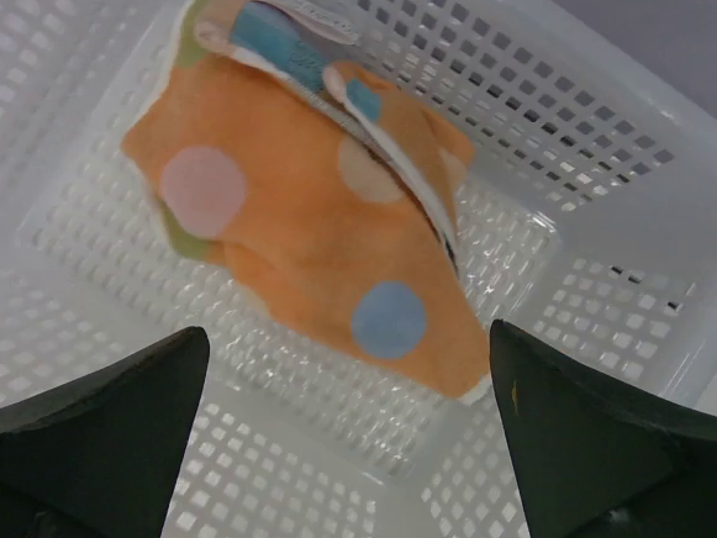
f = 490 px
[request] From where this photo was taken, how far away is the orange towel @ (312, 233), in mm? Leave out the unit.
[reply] 250
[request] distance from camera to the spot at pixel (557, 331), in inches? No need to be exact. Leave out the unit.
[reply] 10
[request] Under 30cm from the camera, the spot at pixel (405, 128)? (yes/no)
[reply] yes
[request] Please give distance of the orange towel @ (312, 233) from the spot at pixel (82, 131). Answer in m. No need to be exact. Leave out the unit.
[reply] 0.16
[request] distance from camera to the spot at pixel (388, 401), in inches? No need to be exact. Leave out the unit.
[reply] 11
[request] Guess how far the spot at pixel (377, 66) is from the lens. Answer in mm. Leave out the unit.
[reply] 257
